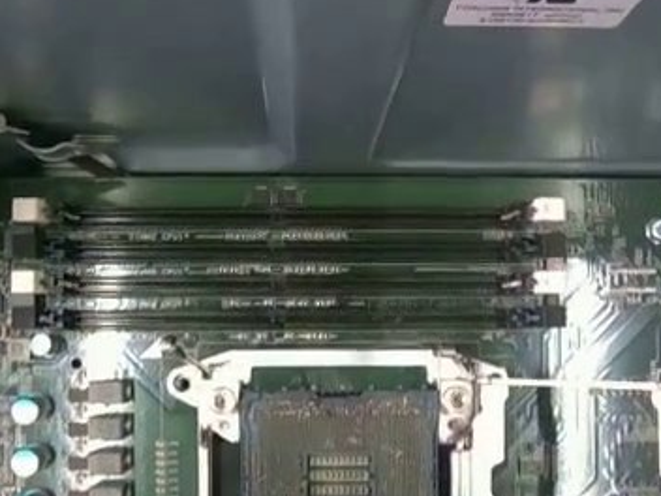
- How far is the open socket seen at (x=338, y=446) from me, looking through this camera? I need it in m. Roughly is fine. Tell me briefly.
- Looks like 0.22 meters.
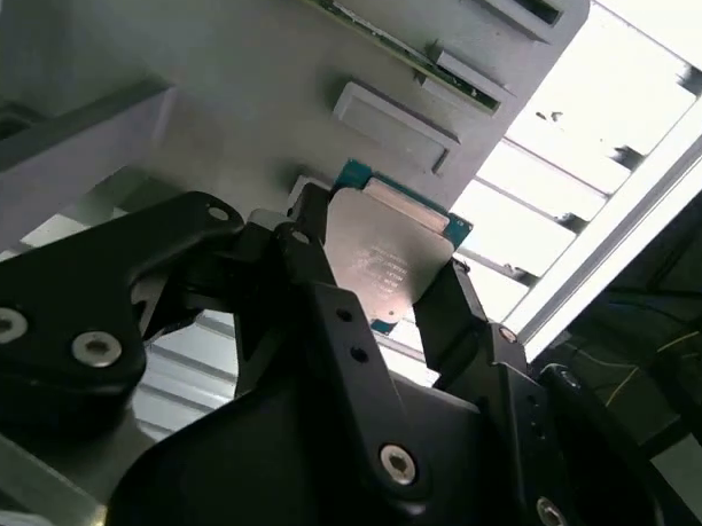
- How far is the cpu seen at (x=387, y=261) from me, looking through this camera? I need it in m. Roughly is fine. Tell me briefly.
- Looks like 0.14 meters.
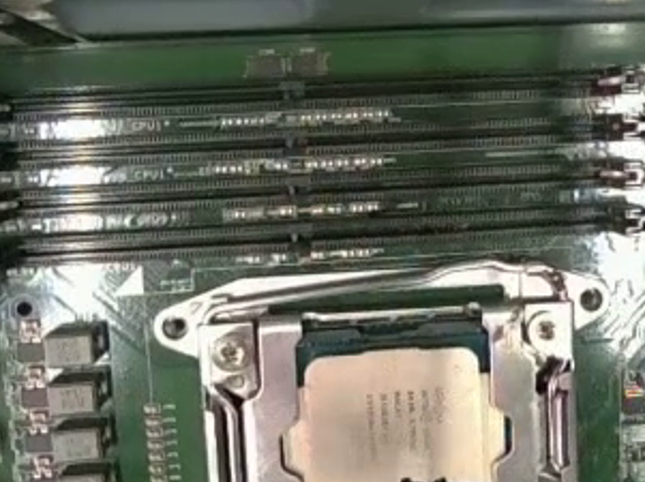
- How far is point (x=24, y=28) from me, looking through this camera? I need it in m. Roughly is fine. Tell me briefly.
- Looks like 0.18 meters.
